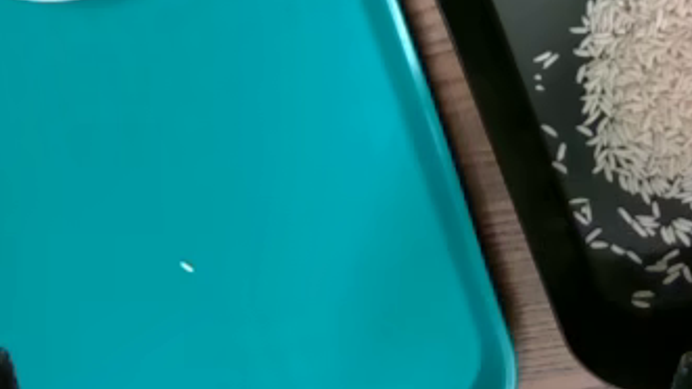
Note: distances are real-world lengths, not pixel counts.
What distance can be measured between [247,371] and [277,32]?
154mm

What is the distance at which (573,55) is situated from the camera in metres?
0.23

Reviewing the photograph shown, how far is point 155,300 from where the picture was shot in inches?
12.69

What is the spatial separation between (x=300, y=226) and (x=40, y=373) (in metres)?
0.18

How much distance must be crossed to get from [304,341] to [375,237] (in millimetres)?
62

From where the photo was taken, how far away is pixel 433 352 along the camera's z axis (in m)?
0.28

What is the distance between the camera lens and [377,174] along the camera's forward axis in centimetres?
26.6

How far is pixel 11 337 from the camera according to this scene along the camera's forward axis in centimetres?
36.3

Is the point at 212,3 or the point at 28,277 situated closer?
the point at 212,3

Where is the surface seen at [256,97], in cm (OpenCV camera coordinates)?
(-3.7, -4.0, 27.4)

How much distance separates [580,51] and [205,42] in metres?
0.15

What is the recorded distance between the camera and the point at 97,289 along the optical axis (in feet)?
1.09

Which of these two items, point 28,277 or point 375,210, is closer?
point 375,210

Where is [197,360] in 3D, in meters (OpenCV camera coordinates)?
(-0.070, 0.077, 0.324)

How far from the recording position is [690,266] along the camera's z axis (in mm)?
238

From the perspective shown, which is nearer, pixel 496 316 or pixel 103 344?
pixel 496 316

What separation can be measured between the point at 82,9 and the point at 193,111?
68 millimetres

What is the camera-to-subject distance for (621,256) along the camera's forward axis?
245 millimetres

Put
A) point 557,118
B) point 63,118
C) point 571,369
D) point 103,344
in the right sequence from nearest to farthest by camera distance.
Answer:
1. point 557,118
2. point 571,369
3. point 63,118
4. point 103,344

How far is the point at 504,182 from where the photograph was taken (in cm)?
23.4

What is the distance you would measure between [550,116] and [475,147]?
30 mm

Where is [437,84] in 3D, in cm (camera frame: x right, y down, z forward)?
(3.4, -4.1, 25.0)

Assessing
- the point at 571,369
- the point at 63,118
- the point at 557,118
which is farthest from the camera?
the point at 63,118
